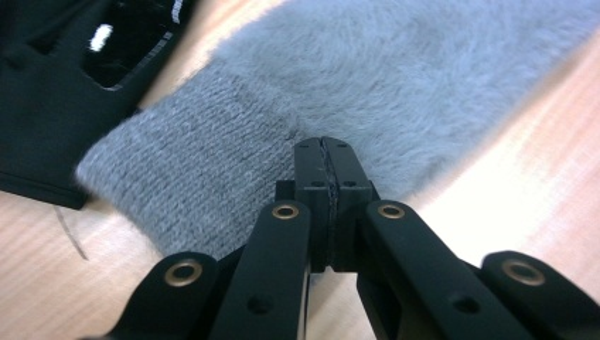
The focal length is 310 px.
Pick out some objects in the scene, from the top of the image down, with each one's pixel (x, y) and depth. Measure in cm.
- black fabric item: [71, 71]; 12.3 cm
- gray fuzzy cloth: [412, 87]; 14.0 cm

